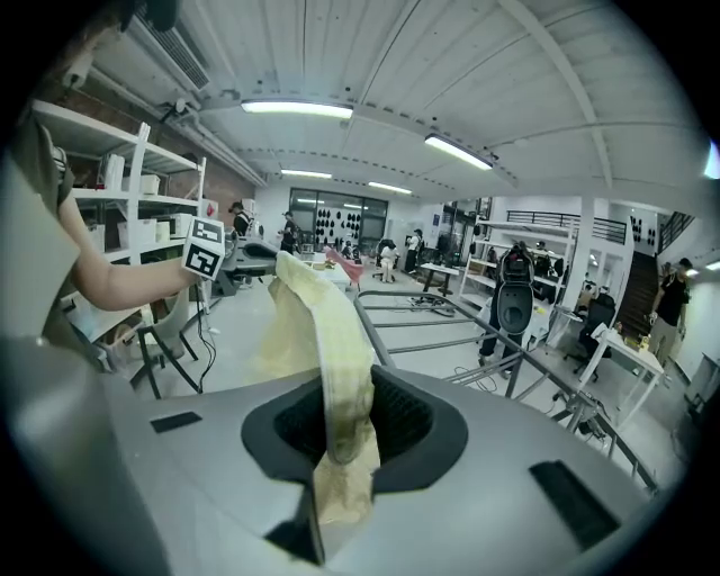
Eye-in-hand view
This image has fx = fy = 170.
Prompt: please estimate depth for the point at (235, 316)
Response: 192.4cm.

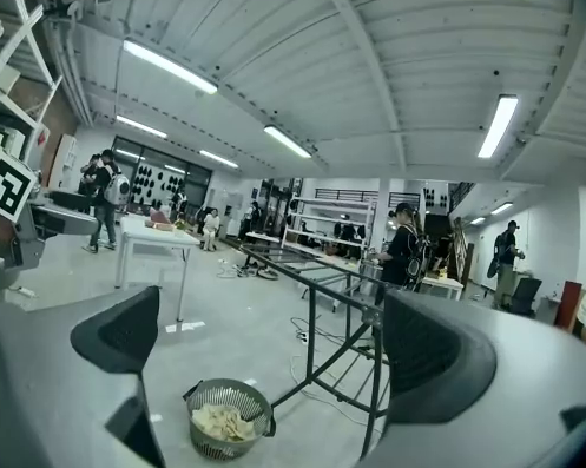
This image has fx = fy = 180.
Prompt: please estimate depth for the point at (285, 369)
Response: 124.7cm.

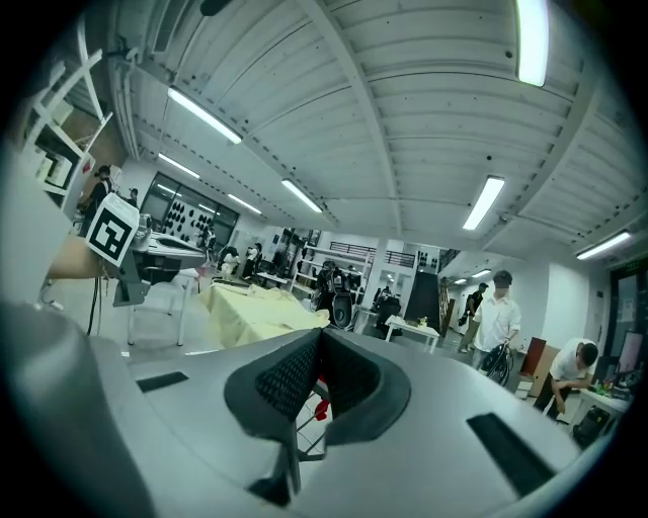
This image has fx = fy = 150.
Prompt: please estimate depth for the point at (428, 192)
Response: 207.0cm.

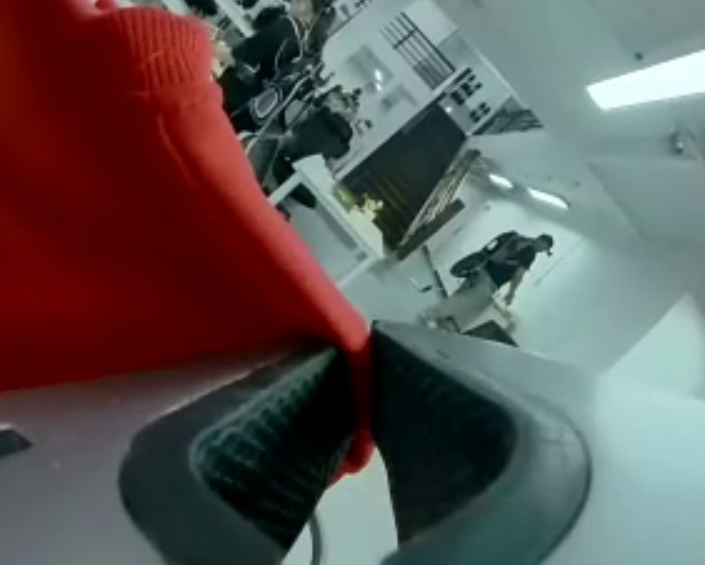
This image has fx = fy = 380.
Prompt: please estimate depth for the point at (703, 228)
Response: 250.8cm.

